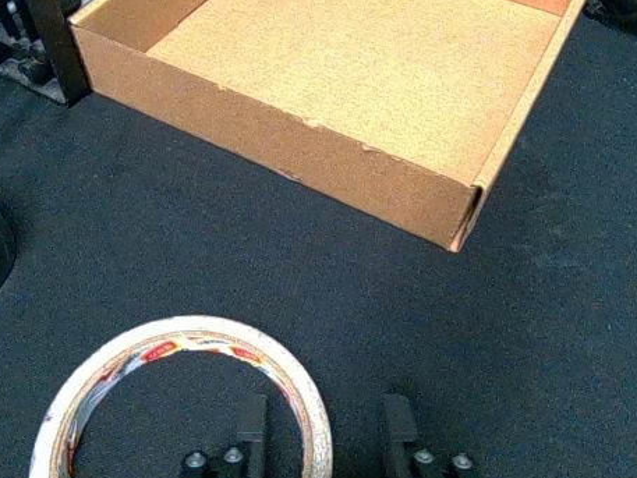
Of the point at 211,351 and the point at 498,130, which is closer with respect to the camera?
the point at 211,351

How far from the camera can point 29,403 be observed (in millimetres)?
183

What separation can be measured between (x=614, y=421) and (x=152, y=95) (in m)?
0.23

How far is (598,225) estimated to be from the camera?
0.24 metres

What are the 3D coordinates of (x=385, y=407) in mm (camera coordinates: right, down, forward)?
(21, 54, 175)

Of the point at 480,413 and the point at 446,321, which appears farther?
the point at 446,321

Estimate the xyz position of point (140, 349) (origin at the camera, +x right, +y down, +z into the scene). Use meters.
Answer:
(-0.063, 0.039, 0.190)

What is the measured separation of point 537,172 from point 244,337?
6.09 inches

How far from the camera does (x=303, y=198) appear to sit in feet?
0.79

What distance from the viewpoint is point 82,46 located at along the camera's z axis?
25.3cm

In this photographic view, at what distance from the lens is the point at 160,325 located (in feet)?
0.64

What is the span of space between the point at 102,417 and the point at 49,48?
164mm

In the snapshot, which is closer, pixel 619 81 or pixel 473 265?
pixel 473 265

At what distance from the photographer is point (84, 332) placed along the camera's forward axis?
0.20m

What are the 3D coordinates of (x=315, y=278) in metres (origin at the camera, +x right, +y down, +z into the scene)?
(-0.001, 0.015, 0.217)

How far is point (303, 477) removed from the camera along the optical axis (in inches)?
6.73

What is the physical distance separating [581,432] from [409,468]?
68 mm

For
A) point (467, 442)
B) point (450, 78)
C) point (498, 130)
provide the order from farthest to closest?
point (450, 78) > point (498, 130) > point (467, 442)

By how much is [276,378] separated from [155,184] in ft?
0.35

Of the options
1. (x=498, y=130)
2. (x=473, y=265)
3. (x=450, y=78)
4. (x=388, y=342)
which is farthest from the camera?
(x=450, y=78)

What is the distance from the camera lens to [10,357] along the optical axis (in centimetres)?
19.2

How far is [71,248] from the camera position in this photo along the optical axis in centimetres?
22.1

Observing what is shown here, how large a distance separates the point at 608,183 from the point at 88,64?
249 mm
